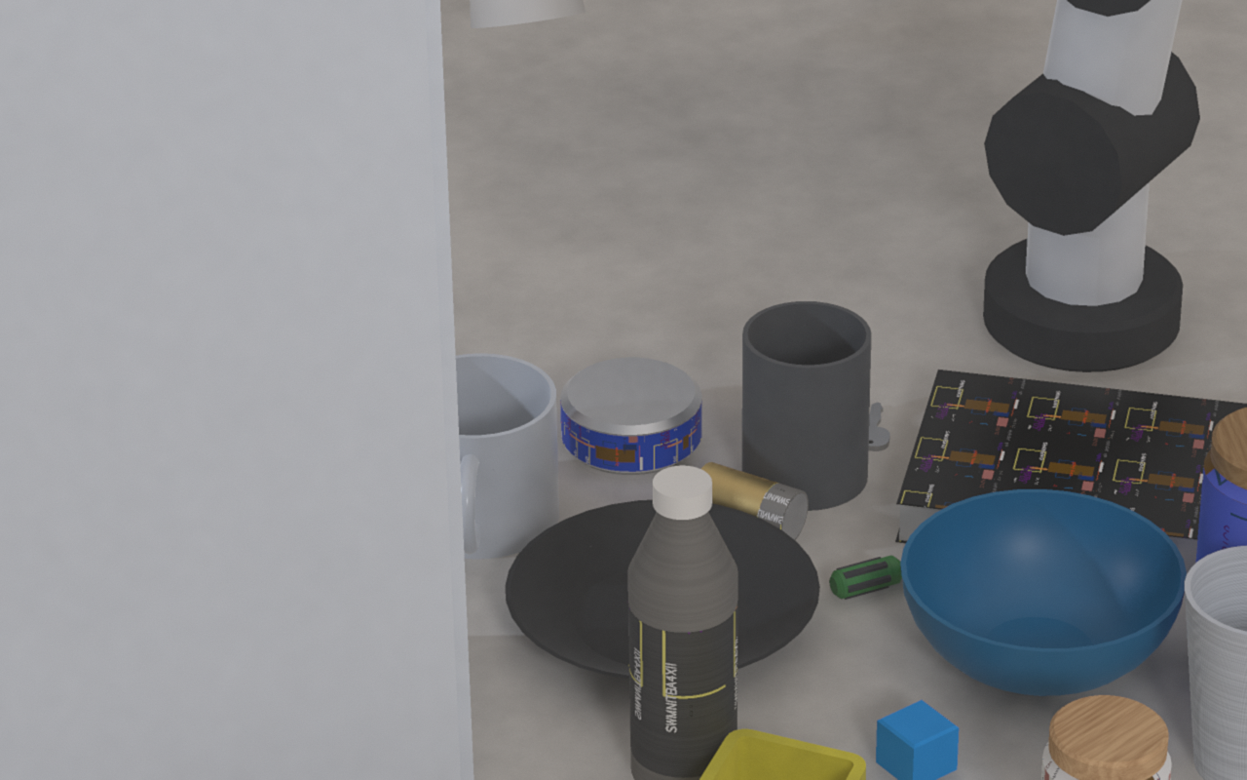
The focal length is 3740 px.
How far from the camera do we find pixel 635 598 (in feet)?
6.275

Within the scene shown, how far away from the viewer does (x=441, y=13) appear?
2756mm

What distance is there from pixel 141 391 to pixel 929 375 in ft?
2.193

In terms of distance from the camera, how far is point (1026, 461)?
2.185 metres

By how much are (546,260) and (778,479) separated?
32.5 centimetres

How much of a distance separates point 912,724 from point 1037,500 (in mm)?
196

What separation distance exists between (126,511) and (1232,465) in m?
0.578

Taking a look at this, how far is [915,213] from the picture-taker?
2493mm

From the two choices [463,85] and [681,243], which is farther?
[463,85]

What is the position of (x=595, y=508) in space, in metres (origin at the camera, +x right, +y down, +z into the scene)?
(-0.016, 0.068, 2.155)

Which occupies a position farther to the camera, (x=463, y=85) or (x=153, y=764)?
(x=463, y=85)

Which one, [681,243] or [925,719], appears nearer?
[925,719]

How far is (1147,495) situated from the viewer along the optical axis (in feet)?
7.063

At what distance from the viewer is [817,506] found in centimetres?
219.2

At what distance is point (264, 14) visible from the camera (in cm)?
170.2

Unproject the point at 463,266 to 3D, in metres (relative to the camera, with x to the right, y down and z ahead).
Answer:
(-0.105, -0.080, 2.441)

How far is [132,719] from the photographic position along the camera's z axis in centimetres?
190.2
